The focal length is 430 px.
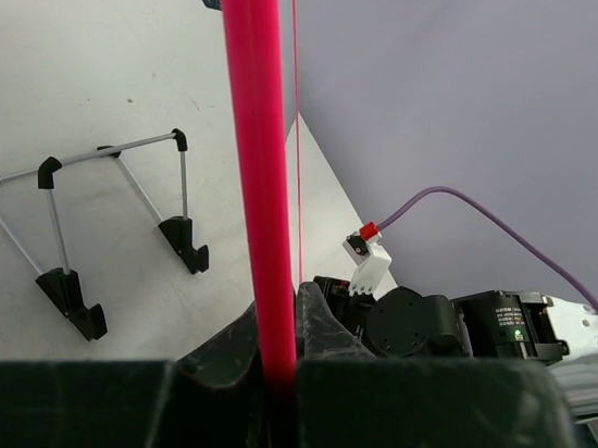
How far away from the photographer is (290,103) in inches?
34.71

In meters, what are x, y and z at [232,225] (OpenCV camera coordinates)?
(-0.092, 0.003, 0.591)

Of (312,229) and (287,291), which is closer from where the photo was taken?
(287,291)

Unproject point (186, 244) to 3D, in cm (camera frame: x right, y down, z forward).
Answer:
(-12.8, 2.3, 49.0)

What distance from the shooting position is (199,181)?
1.909 ft

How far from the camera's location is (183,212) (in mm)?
536

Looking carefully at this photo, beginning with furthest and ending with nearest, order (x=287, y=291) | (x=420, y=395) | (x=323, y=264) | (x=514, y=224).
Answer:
1. (x=514, y=224)
2. (x=323, y=264)
3. (x=287, y=291)
4. (x=420, y=395)

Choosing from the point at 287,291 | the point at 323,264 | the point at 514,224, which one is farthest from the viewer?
the point at 514,224

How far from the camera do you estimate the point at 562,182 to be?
72.1 centimetres

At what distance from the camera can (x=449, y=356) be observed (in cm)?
36.5

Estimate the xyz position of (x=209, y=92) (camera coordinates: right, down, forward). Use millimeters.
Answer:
(-141, -205, 683)

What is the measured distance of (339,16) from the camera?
835mm

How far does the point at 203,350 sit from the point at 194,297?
0.42m

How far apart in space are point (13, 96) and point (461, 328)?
19.57 inches

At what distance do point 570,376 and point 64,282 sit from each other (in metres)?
0.55

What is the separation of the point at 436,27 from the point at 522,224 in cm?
38.6

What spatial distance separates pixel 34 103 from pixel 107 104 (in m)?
0.09

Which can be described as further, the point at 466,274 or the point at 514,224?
the point at 466,274

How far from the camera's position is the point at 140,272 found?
0.46m

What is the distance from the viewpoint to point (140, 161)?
0.52 m

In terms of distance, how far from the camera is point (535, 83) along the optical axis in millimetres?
705

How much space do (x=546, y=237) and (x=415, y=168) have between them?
0.883ft

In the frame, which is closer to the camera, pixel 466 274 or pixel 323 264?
pixel 323 264
